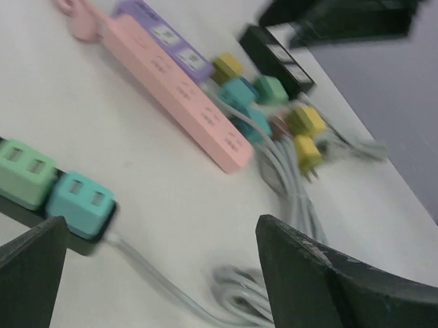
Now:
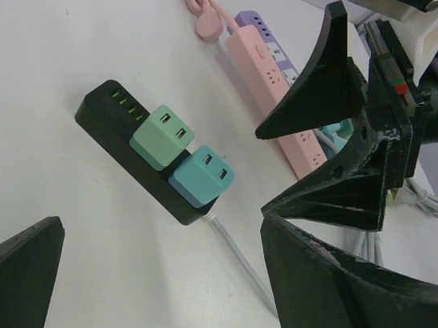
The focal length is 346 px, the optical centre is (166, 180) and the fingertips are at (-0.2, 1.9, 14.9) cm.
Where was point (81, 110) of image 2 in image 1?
out of view
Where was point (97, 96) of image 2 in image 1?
out of view
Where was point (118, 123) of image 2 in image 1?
out of view
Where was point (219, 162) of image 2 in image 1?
[90, 185]
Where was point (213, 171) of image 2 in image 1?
[84, 199]
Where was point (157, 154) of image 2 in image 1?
[21, 194]
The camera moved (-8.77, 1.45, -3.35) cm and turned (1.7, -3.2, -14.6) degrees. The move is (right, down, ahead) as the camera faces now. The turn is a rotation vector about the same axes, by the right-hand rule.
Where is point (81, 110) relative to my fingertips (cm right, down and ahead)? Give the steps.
Same point in image 1: out of view, so can't triangulate
Depth by eye ≈ 31.8 cm
Right of the camera = (x - centre x) × depth / focal length = (81 - 166) × 31.8 / 346 = -7.8 cm
Down from the camera = (y - centre y) × depth / focal length = (110 - 180) × 31.8 / 346 = -6.4 cm
Offset = (right, down, depth) - fingertips = (-7.8, -6.4, 31.8) - (-0.2, 1.9, 14.9) = (-7.6, -8.3, 16.9) cm
Between the fingers? no
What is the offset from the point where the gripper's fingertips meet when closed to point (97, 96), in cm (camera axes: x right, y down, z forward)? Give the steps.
Same point in image 1: out of view, so can't triangulate
Depth by eye ≈ 31.9 cm
Right of the camera = (x - centre x) × depth / focal length = (97 - 166) × 31.9 / 346 = -6.4 cm
Down from the camera = (y - centre y) × depth / focal length = (96 - 180) × 31.9 / 346 = -7.7 cm
Offset = (right, down, depth) - fingertips = (-6.4, -7.7, 31.9) - (-0.2, 1.9, 14.9) = (-6.2, -9.6, 17.0) cm
Between the fingers? no
